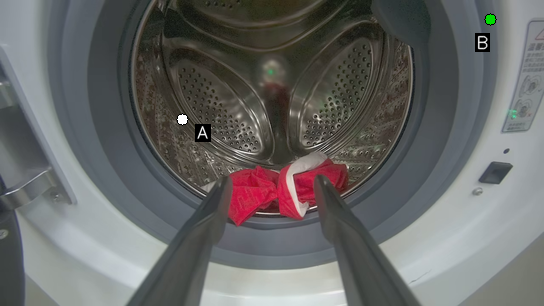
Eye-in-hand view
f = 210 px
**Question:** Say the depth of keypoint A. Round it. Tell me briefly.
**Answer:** It's about 53 centimetres away.

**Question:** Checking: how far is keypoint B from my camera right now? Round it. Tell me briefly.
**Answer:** 12 centimetres, roughly.

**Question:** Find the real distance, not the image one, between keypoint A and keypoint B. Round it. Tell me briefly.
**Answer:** Around 55 centimetres.

